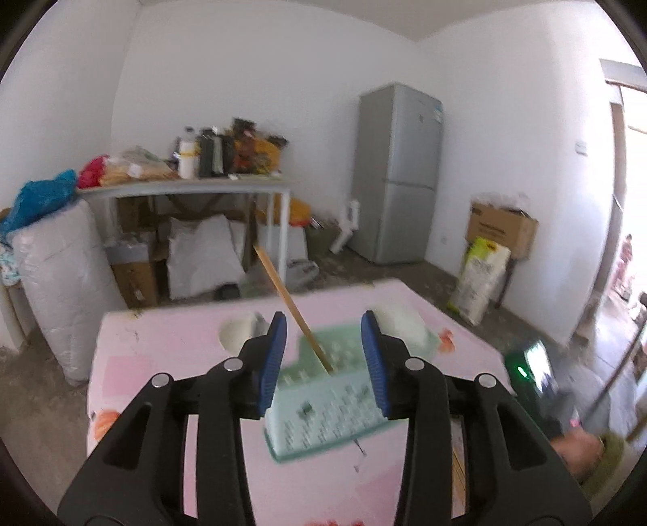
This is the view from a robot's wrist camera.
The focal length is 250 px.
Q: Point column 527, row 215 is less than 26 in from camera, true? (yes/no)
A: no
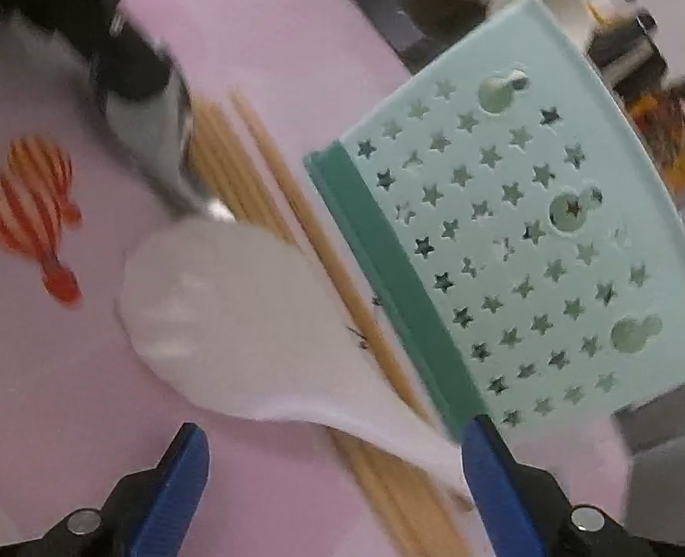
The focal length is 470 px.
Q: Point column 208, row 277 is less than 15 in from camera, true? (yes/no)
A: yes
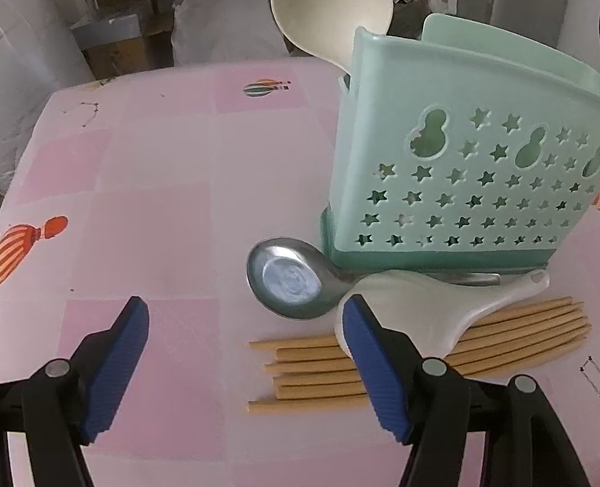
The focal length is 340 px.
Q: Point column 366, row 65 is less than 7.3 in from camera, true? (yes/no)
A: yes
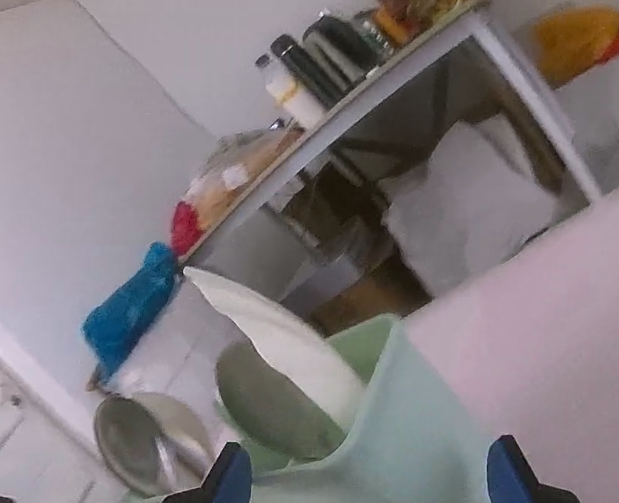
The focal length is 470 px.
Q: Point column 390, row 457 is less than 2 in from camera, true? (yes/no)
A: no
